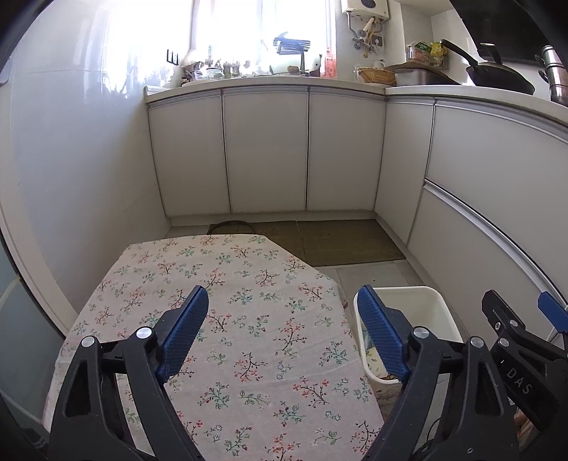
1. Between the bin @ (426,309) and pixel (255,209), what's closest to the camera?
bin @ (426,309)
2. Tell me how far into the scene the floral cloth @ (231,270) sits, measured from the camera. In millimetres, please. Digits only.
492
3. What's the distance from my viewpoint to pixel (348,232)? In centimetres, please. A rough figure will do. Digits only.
113
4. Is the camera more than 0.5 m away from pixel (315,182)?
yes
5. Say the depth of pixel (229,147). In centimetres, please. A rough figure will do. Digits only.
97
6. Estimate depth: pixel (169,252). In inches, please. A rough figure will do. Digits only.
21
